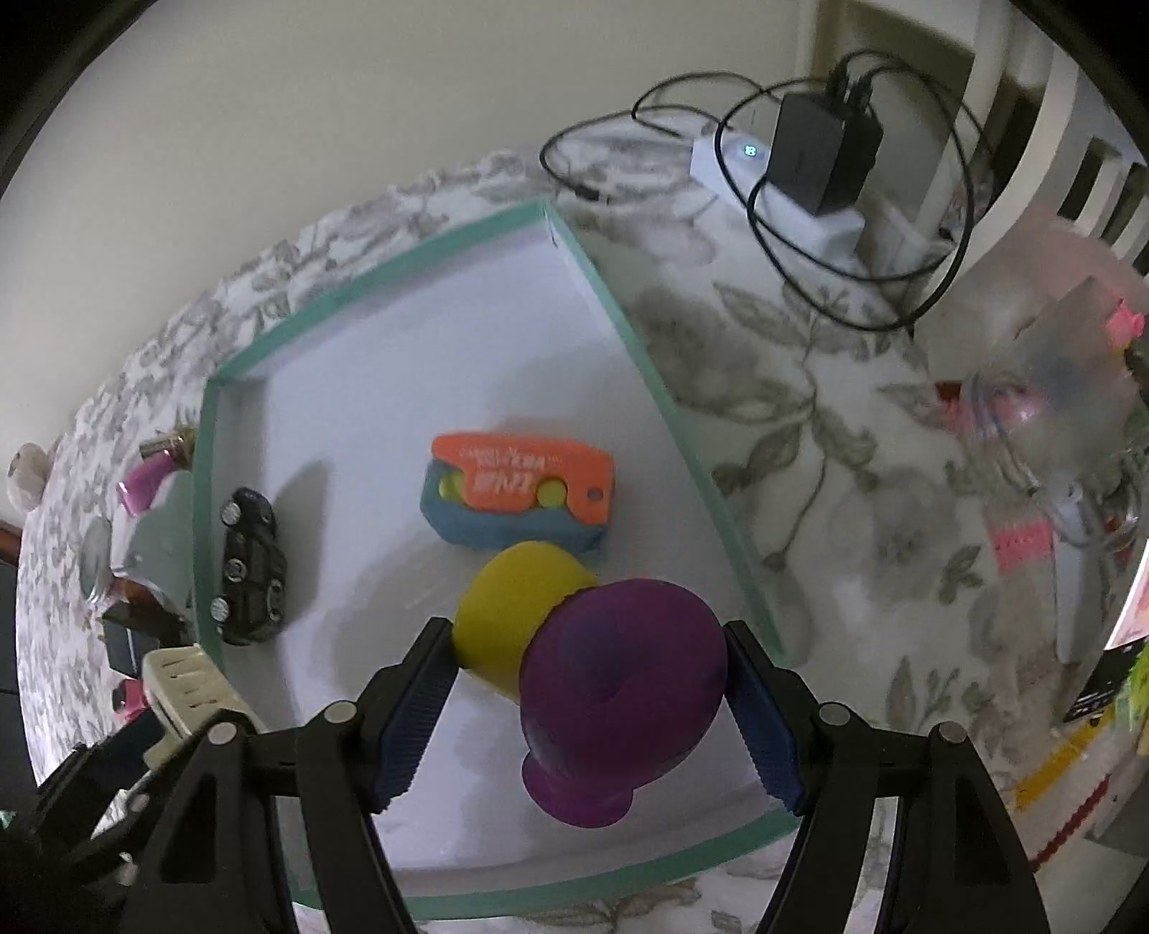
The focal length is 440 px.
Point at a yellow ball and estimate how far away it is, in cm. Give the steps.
Location: (528, 578)
Edge pixels: (472, 673), (558, 546)
Size in pixels = sqrt((558 - 472)^2 + (673 - 546)^2) = 153 px
Physical size: about 3.9 cm
Depth = focal length * physical size / size in pixels = 440 * 3.9 / 153 = 11.2 cm
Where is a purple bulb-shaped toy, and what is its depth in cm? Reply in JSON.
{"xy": [624, 669], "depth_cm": 8.2}
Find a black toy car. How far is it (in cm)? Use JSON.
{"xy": [249, 604], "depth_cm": 14.7}
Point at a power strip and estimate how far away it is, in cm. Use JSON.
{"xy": [831, 235], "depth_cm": 17.4}
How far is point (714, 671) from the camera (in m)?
0.088
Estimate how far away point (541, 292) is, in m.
0.204
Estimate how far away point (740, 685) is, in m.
0.093
